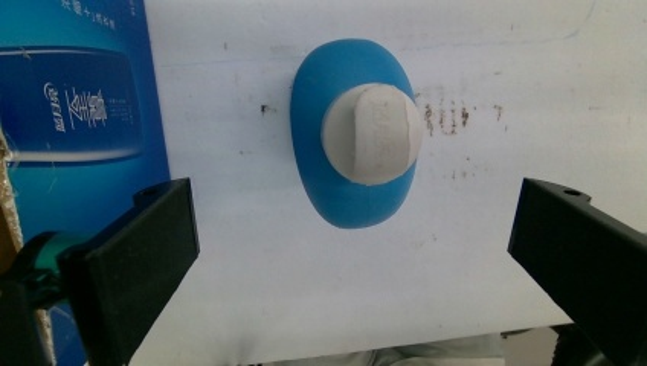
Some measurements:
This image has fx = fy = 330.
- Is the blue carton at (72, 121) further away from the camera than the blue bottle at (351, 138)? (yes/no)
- Yes
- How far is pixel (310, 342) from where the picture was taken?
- 340 millimeters
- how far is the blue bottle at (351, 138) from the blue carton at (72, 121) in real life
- 142 millimeters
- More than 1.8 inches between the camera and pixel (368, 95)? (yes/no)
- Yes
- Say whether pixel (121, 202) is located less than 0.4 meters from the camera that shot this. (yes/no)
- Yes
